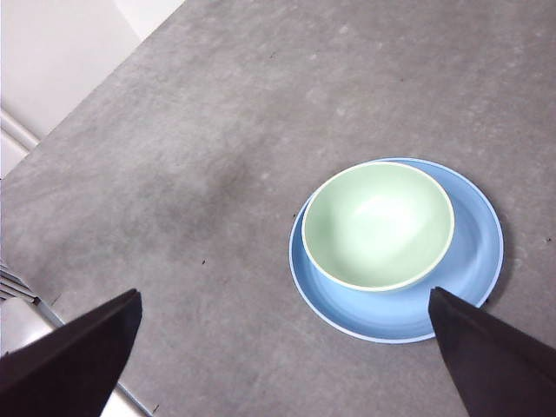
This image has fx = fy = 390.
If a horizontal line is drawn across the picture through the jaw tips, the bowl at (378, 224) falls above it.
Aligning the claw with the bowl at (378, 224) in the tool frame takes 101 millimeters right and 99 millimeters down.
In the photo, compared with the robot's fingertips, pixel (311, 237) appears higher.
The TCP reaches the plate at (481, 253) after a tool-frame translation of 183 millimeters right, 101 millimeters down and 223 millimeters forward.
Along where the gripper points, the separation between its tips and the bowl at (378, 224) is 285 millimeters.
